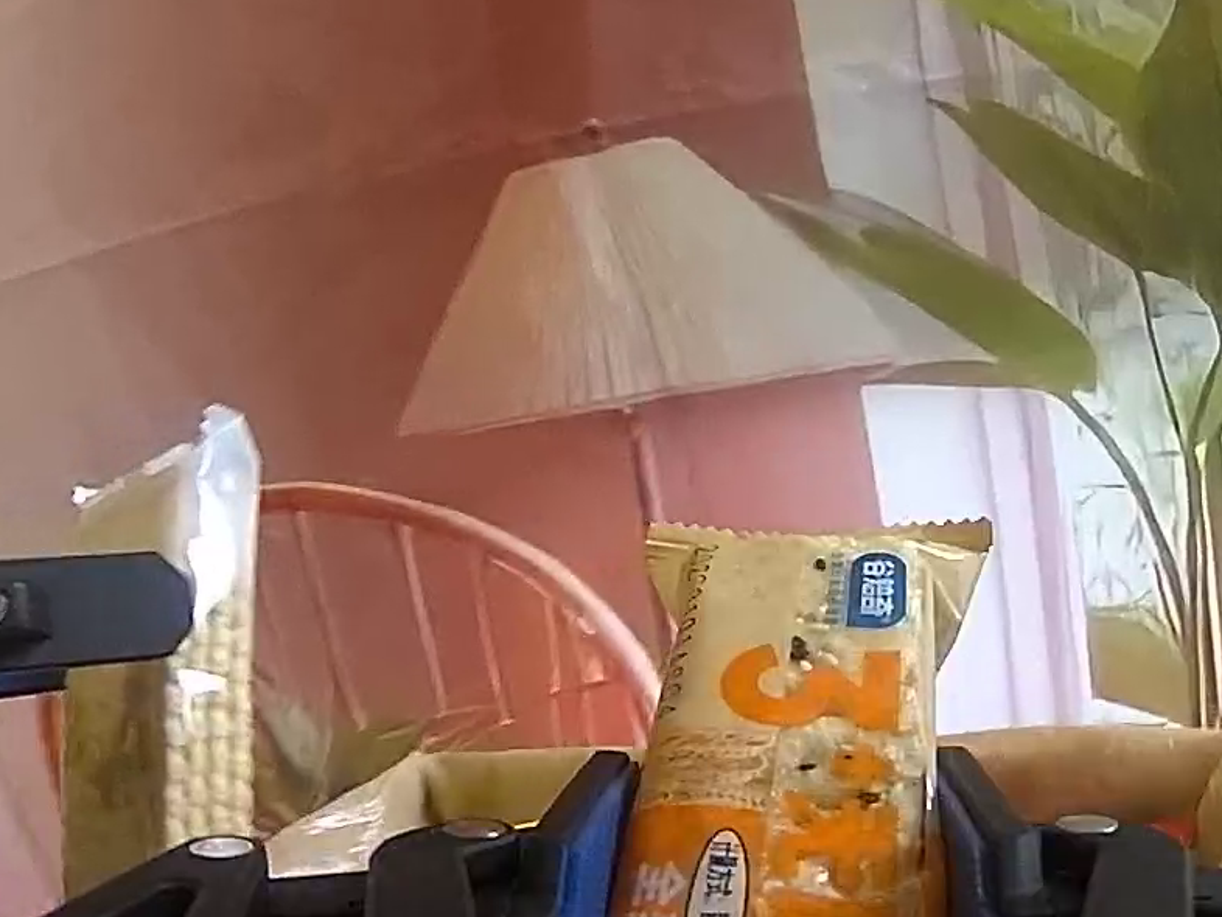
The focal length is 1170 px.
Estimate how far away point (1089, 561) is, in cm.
54.9
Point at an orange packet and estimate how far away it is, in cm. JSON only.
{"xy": [784, 807], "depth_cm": 11.9}
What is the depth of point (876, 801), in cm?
11.9
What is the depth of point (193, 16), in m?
0.505
